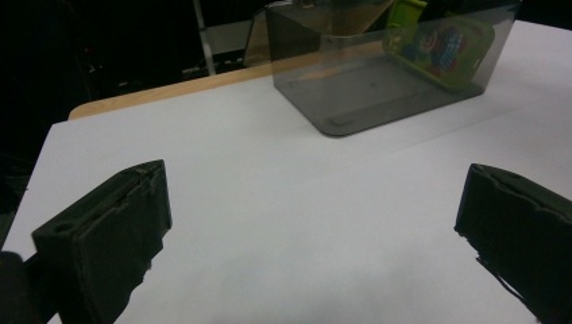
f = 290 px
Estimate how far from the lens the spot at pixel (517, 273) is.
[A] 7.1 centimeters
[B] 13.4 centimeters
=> A
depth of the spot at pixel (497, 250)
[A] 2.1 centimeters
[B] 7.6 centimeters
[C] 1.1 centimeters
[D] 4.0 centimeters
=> B
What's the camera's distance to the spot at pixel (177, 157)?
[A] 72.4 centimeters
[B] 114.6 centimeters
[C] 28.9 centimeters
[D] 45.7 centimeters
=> C
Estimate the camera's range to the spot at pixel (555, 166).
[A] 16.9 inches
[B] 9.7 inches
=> B
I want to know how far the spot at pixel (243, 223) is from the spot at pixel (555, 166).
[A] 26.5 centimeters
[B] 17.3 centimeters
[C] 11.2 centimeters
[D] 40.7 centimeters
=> A
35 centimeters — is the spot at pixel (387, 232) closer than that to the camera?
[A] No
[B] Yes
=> B
